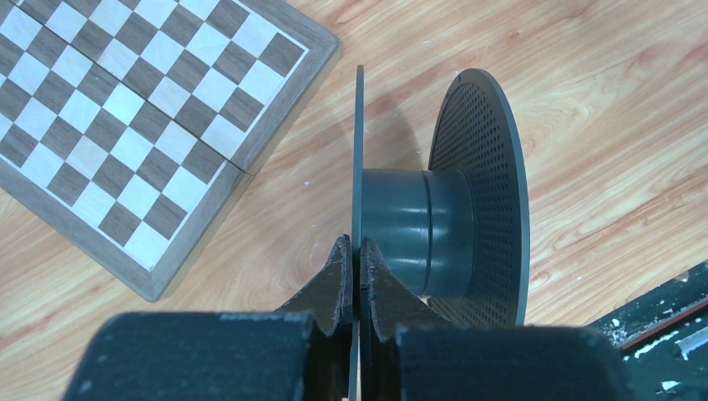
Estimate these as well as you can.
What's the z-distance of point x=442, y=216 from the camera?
191 millimeters
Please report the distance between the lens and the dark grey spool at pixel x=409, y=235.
190 millimeters
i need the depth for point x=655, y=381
311 millimeters
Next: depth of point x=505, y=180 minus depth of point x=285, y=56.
-159 millimeters
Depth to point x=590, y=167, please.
324 millimeters
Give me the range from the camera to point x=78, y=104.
325 millimeters
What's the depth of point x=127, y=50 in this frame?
324 millimeters
